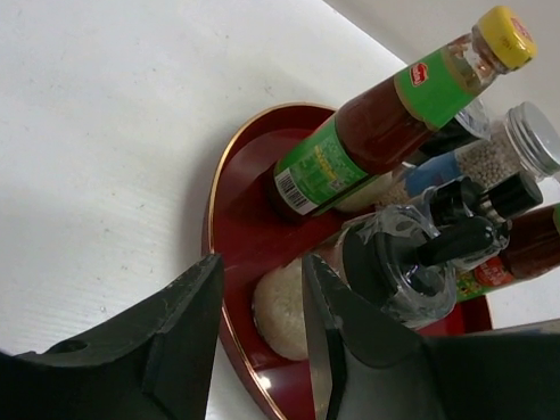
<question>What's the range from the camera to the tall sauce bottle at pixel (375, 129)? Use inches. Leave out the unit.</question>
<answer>10.4</answer>
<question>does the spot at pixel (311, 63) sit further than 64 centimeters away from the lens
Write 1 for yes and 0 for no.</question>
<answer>0</answer>
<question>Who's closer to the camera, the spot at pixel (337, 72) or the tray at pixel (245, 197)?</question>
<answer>tray at pixel (245, 197)</answer>
